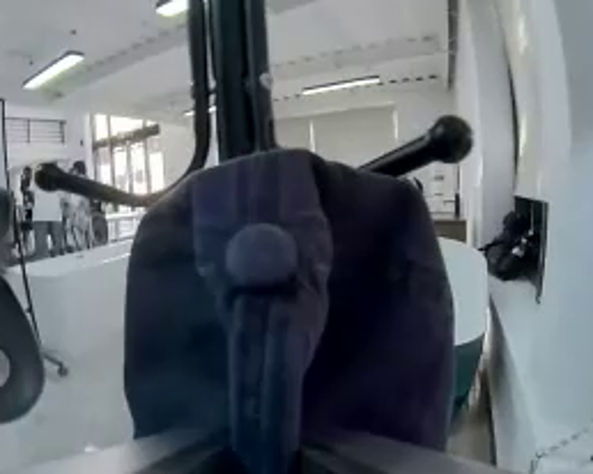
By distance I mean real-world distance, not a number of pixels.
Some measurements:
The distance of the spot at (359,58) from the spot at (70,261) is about 14 ft.
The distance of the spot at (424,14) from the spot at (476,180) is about 7 ft.
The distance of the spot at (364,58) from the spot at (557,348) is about 14 ft.
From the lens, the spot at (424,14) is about 11 ft away.
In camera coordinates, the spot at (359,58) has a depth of 14 ft.
